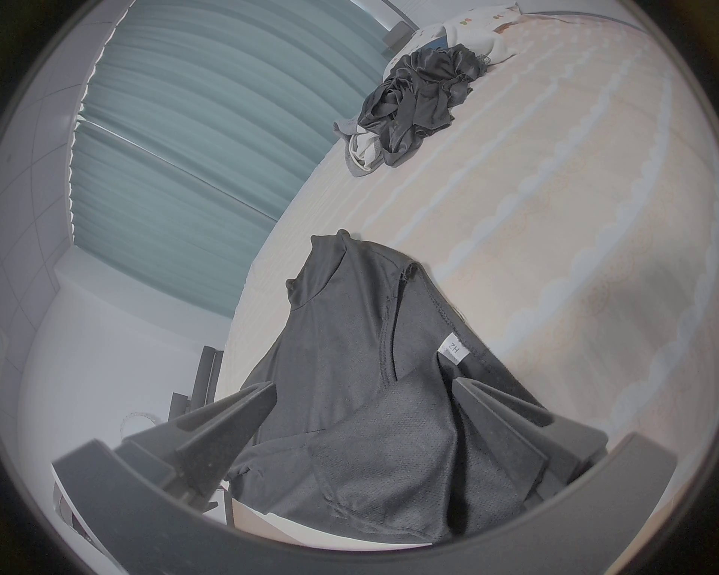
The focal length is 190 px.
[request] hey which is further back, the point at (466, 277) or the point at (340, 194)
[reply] the point at (340, 194)
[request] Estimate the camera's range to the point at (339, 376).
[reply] 199 millimetres
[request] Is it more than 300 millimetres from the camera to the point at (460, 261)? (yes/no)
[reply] no
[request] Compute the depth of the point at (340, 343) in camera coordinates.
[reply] 218 millimetres
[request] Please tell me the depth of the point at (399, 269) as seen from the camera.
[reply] 186 millimetres
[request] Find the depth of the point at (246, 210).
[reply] 1458 millimetres
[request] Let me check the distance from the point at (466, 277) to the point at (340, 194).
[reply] 400 millimetres
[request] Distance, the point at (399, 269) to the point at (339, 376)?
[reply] 129 millimetres
